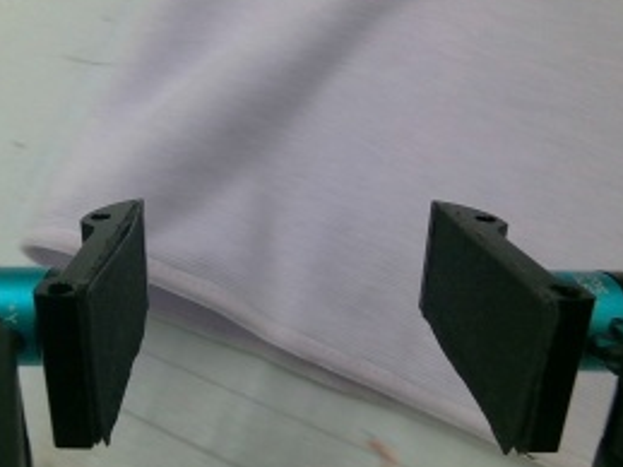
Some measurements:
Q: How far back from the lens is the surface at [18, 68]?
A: 7.9 inches
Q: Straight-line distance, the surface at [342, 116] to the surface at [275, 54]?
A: 1.5 inches
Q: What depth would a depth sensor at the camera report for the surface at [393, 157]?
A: 7.6 inches
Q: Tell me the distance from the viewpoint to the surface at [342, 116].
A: 7.7 inches
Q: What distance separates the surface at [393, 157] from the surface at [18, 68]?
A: 6.2 inches
